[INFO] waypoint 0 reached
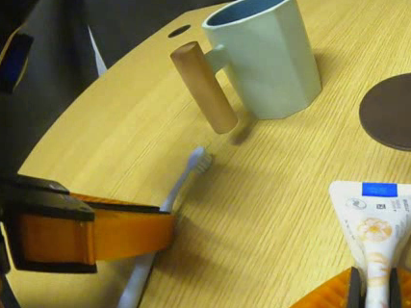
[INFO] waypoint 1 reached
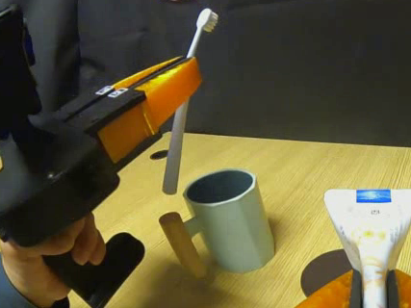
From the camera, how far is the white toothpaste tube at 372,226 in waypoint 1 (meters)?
about 0.125 m
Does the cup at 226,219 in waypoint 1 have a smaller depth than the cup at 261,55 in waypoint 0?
no
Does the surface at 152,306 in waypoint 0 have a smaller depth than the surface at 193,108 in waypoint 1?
yes
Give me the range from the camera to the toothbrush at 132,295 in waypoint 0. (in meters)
about 0.202 m
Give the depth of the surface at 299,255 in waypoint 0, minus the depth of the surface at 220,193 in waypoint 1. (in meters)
-0.176 m
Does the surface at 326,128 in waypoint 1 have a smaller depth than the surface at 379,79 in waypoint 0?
no
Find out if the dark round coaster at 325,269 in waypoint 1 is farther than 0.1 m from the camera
yes
